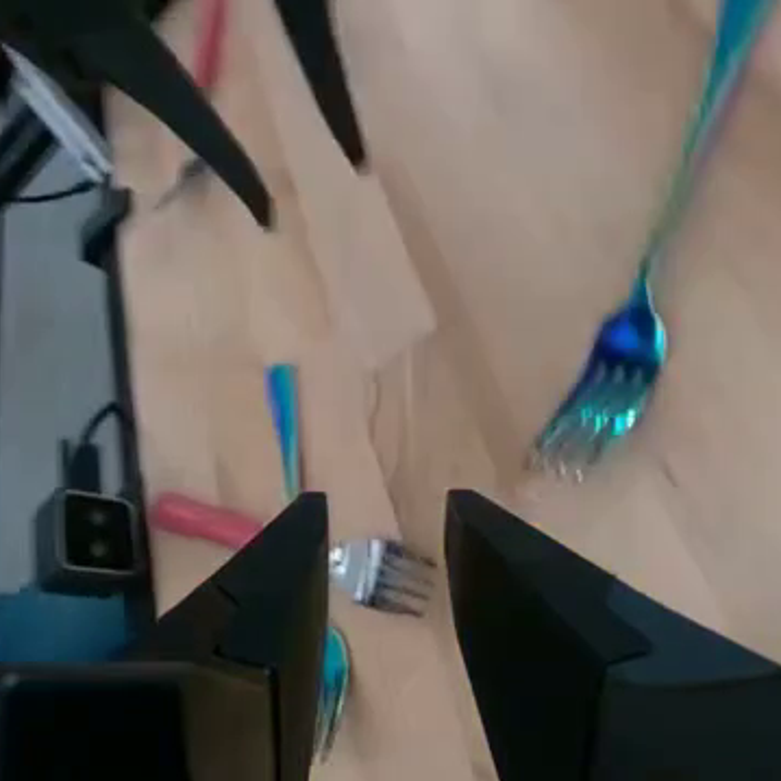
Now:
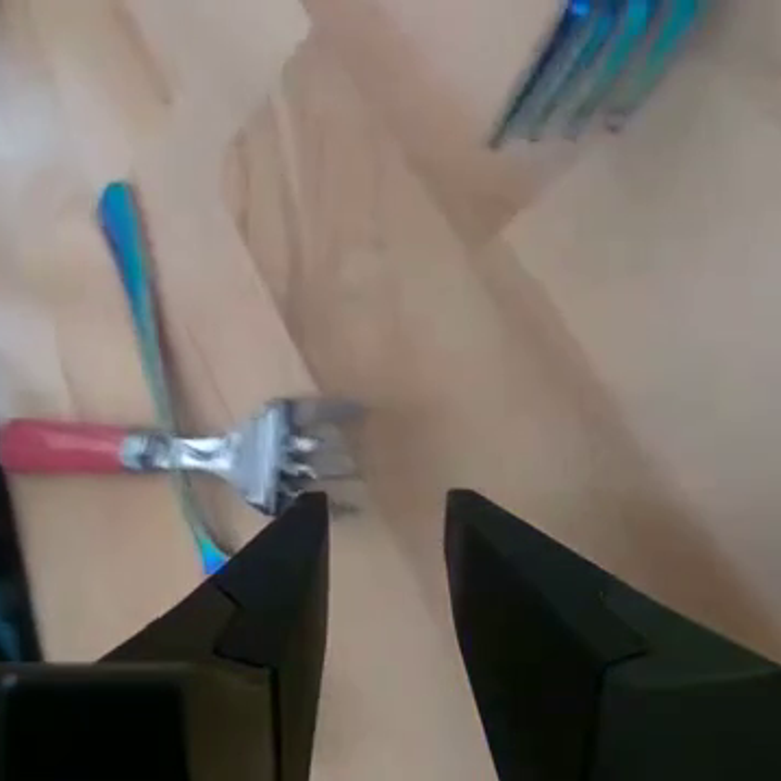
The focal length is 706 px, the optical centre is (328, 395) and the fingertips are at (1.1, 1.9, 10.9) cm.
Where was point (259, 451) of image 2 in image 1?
[362, 566]
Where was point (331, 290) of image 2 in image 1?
[420, 485]
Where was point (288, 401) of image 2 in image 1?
[384, 541]
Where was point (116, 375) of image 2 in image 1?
[262, 481]
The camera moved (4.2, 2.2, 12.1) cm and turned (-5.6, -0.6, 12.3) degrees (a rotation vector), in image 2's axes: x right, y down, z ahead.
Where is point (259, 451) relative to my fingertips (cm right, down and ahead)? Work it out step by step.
Match in image 1: (362, 566)
Lens distortion: small
Without the rotation = (362, 566) rotated by (5.6, 0.6, -12.3) degrees = (396, 483)
Disparity in x = 396 - 259 = 137 px
Pixels from centre = 396 - 328 = 68 px
Depth = (focal length * move right - pixels from centre * move ahead) / disparity = (706 * 4.2 - 68 * 12.1) / 137 = (2965.2 - 822.8) / 137 = 2142.4 / 137 = 15.6 cm
Right of the camera = (x - centre x) * depth / focal length = (259 - 328) * 15.6 / 706 = -1.5 cm
Down from the camera = (y - centre y) * depth / focal length = (451 - 395) * 15.6 / 706 = 1.2 cm
Offset = (right, down, depth) - fingertips = (-1.5, 1.2, 15.6) - (1.1, 1.9, 10.9) = (-2.6, -0.7, 4.7) cm
Between the fingers? no
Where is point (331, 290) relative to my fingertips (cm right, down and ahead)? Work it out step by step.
Match in image 1: (420, 485)
Lens distortion: small
Without the rotation = (420, 485) rotated by (5.6, 0.6, -12.3) degrees = (437, 394)
Disparity in x = 437 - 331 = 106 px
Pixels from centre = 437 - 328 = 109 px
Depth = (focal length * move right - pixels from centre * move ahead) / disparity = (706 * 4.2 - 109 * 12.1) / 106 = (2965.2 - 1318.9) / 106 = 1646.3 / 106 = 15.5 cm
Right of the camera = (x - centre x) * depth / focal length = (331 - 328) * 15.5 / 706 = 0.1 cm
Down from the camera = (y - centre y) * depth / focal length = (290 - 395) * 15.5 / 706 = -2.3 cm
Offset = (right, down, depth) - fingertips = (0.1, -2.3, 15.5) - (1.1, 1.9, 10.9) = (-1.0, -4.2, 4.6) cm
Between the fingers? no
